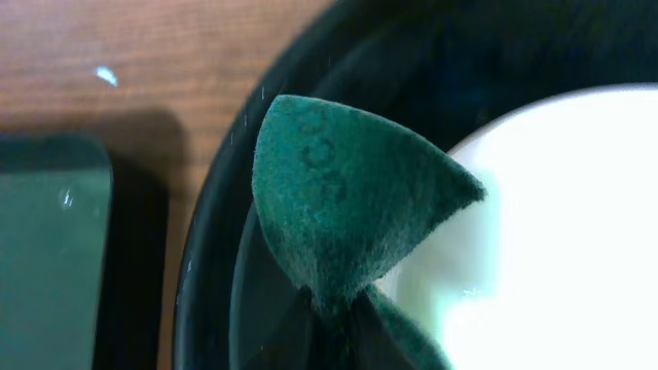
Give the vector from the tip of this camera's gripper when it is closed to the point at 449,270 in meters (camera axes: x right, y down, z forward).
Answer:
(0.049, 0.001, 0.040)

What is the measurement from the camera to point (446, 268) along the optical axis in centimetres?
13.5

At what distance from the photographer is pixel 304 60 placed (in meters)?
0.149

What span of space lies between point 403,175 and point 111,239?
0.113 m

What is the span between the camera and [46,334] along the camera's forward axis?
0.546 feet

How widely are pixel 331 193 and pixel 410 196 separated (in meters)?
0.021

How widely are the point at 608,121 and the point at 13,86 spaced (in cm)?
31.2

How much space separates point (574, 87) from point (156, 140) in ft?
0.656

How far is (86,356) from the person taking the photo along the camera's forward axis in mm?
161

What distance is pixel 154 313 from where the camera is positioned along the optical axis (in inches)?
6.01

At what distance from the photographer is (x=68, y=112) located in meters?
0.190

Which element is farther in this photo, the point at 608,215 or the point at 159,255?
the point at 159,255

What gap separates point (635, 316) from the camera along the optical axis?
4.83 inches

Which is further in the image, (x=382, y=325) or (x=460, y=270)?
(x=460, y=270)

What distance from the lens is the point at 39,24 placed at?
0.205 m

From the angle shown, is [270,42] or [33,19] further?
[33,19]

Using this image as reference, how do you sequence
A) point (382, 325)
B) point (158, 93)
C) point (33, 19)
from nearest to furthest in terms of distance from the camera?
point (382, 325) → point (158, 93) → point (33, 19)

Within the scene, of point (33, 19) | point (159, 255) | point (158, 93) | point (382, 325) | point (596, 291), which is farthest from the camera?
point (33, 19)

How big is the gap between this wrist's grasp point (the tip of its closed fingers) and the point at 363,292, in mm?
14

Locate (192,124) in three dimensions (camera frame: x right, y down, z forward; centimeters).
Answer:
(-7.3, -3.2, 17.5)

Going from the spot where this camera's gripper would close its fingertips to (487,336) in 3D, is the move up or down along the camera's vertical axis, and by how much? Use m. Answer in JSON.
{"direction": "down", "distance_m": 0.026}

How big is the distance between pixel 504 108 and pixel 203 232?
140 millimetres

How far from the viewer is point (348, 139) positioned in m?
0.085

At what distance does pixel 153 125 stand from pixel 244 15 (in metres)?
0.077

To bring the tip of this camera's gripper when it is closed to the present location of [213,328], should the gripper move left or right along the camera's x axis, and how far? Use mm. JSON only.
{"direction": "left", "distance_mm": 49}

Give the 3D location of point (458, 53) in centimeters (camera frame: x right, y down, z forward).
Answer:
(5.7, -6.0, 15.0)

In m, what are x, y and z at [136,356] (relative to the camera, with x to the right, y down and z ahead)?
(-0.082, 0.071, 0.138)
